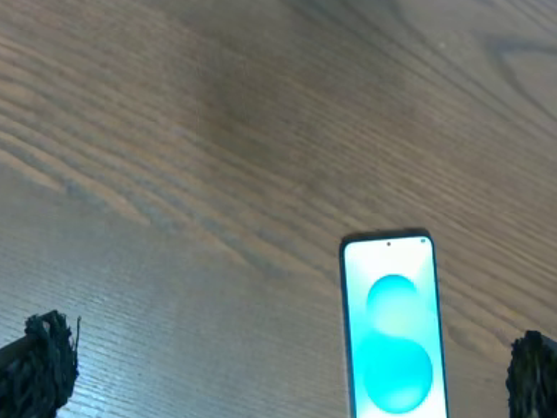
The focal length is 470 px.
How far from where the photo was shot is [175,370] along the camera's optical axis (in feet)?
1.05

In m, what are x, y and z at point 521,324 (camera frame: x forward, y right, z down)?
(0.381, 0.202, 0.096)

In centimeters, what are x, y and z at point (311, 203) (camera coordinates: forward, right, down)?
(34.8, 2.5, -0.4)

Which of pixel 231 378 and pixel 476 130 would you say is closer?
pixel 231 378

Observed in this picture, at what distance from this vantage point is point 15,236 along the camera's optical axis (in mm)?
303

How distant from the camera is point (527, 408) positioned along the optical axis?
92 mm

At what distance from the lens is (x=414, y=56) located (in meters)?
0.38

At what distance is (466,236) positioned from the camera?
375mm

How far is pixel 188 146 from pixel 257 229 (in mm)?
77

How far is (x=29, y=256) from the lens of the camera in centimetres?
30.4

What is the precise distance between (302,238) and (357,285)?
0.175 ft

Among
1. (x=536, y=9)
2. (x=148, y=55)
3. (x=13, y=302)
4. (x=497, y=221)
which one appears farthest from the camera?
(x=536, y=9)

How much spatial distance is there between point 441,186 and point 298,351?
0.17m

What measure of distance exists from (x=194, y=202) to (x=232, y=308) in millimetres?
79

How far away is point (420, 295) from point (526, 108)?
0.19m

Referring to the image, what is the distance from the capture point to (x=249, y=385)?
329mm

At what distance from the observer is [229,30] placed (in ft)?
1.13

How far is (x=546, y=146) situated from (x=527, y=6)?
0.422ft

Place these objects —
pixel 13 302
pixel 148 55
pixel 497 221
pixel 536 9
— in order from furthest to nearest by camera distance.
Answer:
pixel 536 9 → pixel 497 221 → pixel 148 55 → pixel 13 302

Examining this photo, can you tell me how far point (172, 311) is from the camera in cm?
32.1

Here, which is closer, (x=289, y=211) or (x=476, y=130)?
(x=289, y=211)

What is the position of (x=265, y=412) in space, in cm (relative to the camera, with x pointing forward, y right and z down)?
(33.0, -0.9, 14.3)

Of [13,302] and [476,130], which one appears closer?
[13,302]
